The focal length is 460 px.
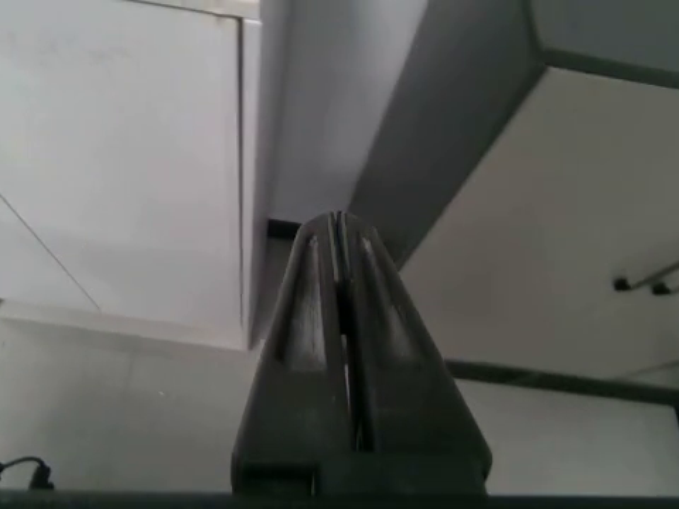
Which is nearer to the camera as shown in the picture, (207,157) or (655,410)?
(207,157)

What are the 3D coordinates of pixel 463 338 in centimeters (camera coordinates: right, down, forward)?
(21.6, 14.9, 84.4)

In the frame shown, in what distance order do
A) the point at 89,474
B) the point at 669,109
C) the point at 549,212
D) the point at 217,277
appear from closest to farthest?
the point at 669,109 < the point at 549,212 < the point at 217,277 < the point at 89,474

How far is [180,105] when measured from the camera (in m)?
0.366

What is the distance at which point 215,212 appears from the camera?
51.2 centimetres

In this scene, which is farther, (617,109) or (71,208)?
(71,208)

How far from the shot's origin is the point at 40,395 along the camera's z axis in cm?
93.4

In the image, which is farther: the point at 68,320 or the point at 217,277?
the point at 68,320

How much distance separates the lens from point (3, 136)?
410 millimetres

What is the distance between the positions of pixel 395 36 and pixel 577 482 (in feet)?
3.444

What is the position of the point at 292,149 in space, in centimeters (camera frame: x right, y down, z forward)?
(-9.4, -20.2, 88.0)

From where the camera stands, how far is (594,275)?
23.55 inches

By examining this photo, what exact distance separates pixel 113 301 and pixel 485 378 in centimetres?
82.5

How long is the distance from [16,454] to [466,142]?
3.395 feet

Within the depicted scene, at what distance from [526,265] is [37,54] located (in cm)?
54.4

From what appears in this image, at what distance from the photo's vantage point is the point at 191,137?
40.1cm

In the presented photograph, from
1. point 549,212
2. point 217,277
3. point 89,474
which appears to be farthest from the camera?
point 89,474

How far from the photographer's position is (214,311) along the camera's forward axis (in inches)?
32.30

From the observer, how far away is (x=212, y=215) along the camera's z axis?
1.691 feet

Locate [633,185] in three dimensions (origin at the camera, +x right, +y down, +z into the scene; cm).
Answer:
(26.2, -6.2, 43.6)

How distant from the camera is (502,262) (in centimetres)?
57.9

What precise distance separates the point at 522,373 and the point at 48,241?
0.958 metres

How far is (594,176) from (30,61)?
1.558ft
